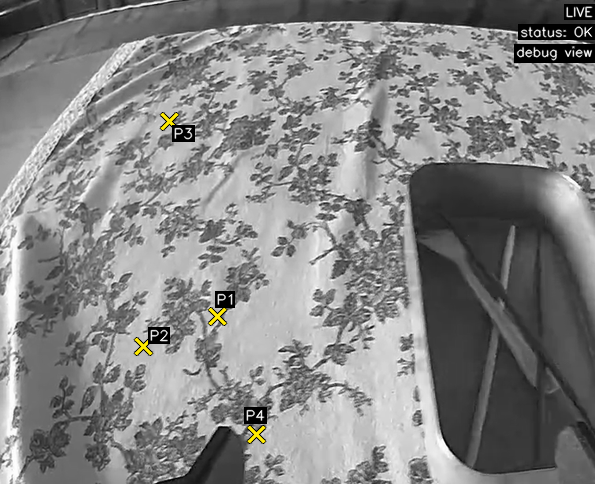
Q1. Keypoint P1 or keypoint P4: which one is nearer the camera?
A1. Of keypoint P1 and keypoint P4, nearest the camera position is keypoint P4.

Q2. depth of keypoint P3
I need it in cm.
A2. From the viewpoint of this photo, keypoint P3 is 48.7 cm away.

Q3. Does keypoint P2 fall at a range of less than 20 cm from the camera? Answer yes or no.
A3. no

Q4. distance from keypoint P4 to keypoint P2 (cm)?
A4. As the crow flies, keypoint P4 to keypoint P2 is 10.0 cm.

